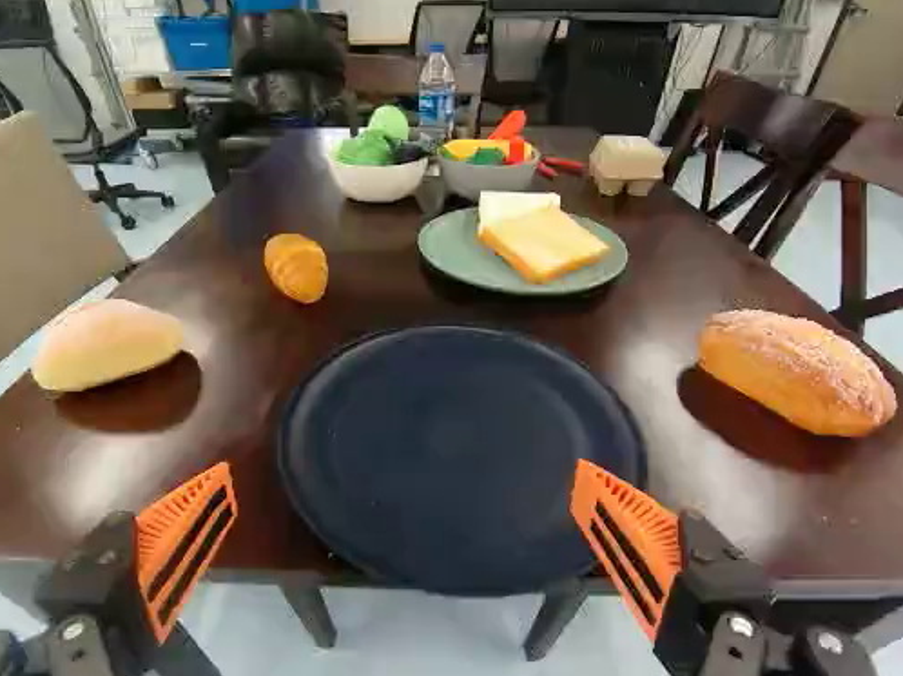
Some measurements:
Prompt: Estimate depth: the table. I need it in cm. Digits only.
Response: 47.8

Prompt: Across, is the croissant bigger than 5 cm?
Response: yes

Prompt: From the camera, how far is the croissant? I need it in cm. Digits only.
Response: 46.6

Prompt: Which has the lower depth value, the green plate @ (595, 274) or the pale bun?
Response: pale bun

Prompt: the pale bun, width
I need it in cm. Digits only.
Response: 6.6

